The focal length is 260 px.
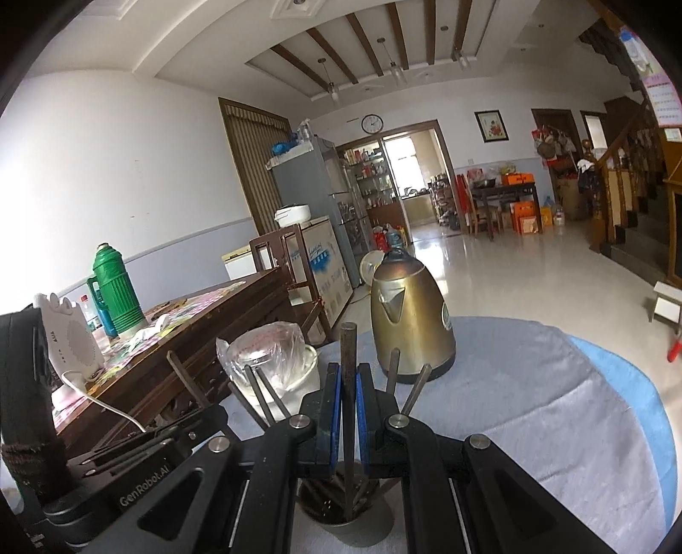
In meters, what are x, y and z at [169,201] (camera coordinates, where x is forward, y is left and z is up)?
(1.459, 1.248, 0.707)

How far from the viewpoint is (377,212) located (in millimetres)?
4259

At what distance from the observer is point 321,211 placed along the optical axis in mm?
2734

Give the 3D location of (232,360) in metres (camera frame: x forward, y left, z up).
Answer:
(0.417, 0.196, -0.104)

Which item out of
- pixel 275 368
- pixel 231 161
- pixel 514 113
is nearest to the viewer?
pixel 275 368

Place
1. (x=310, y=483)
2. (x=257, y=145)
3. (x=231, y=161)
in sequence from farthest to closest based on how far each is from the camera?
(x=257, y=145) > (x=231, y=161) > (x=310, y=483)

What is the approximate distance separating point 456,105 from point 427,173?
1396mm

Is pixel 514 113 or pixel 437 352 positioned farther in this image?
pixel 514 113

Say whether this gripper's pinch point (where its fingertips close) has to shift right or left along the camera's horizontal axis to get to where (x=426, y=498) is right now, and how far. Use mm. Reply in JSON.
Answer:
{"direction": "right", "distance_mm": 18}

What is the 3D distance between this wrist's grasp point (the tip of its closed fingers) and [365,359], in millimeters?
457

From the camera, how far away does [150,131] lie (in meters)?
1.208

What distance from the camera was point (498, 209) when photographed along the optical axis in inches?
138.02

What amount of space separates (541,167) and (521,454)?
4.849 metres

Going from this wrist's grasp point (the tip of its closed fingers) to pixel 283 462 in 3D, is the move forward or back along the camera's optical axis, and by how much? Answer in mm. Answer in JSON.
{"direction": "back", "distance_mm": 69}

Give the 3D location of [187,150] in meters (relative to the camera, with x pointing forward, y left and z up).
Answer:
(1.587, 1.289, 1.228)

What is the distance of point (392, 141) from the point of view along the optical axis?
12.852ft

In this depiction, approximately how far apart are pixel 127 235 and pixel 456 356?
1.741 metres

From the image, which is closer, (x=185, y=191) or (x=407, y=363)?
(x=407, y=363)

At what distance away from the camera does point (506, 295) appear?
1803 mm

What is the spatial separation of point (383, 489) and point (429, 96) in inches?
190.14

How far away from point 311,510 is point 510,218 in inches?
177.38

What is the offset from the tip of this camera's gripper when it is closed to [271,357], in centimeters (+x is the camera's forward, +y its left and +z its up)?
(28.3, 12.2, -5.7)

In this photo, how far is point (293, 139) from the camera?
8.751ft

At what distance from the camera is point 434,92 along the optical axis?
311.6cm

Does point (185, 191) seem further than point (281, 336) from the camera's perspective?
Yes

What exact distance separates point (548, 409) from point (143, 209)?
2021mm

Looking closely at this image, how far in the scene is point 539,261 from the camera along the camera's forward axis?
2.142m
